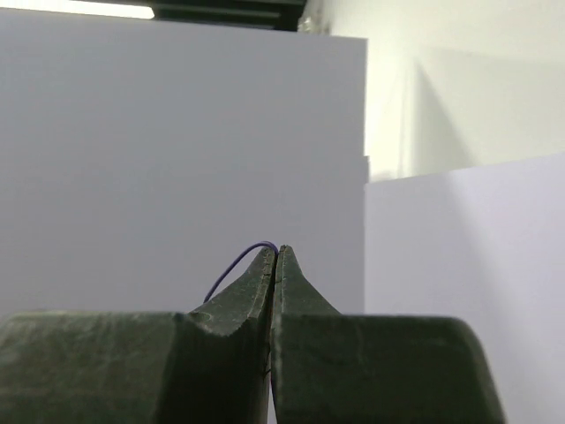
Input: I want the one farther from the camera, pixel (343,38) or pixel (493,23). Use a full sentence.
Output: Between pixel (343,38) and pixel (493,23), the object deeper in the scene is pixel (343,38).
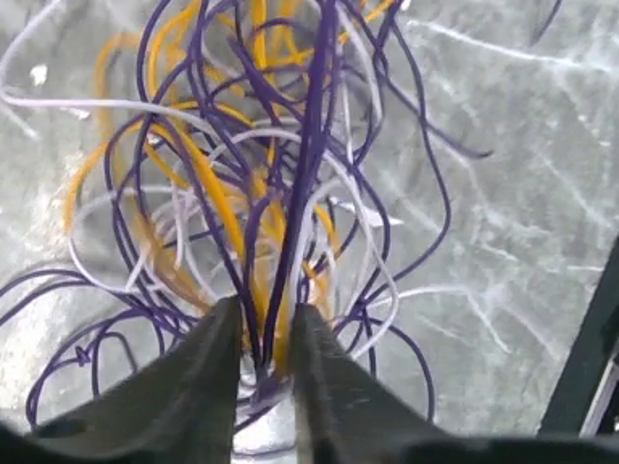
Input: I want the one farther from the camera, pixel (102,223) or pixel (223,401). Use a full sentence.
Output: Between pixel (102,223) and pixel (223,401), the object deeper in the scene is pixel (102,223).
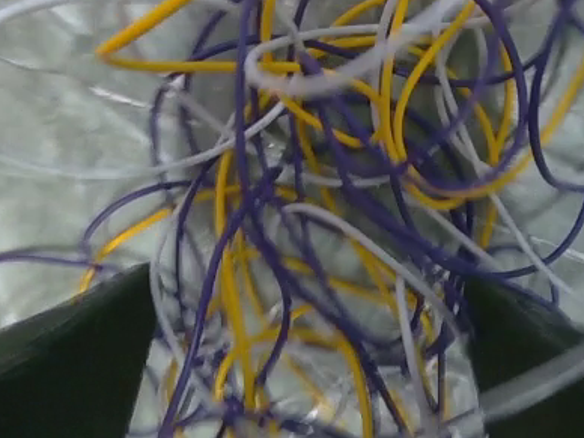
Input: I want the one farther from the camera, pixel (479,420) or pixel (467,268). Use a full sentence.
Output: Between pixel (479,420) and pixel (467,268), the object deeper in the scene is pixel (479,420).
